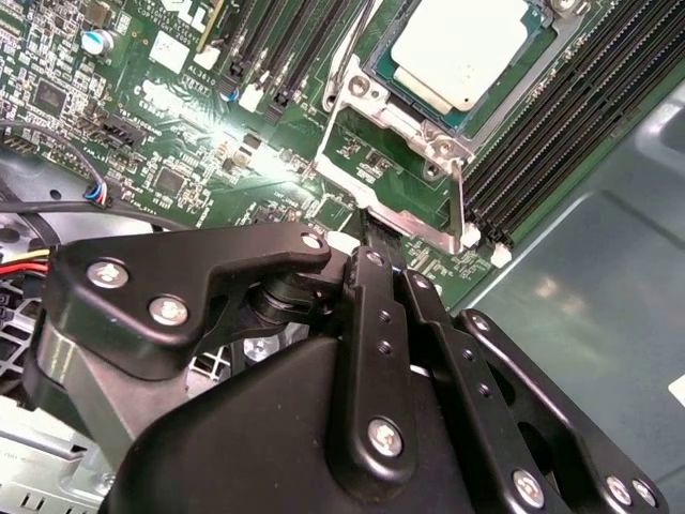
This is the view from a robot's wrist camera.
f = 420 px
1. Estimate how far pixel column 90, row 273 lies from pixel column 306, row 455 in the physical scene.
about 4.5 cm
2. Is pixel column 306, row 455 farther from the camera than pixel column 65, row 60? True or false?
false
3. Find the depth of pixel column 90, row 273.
about 6.9 cm
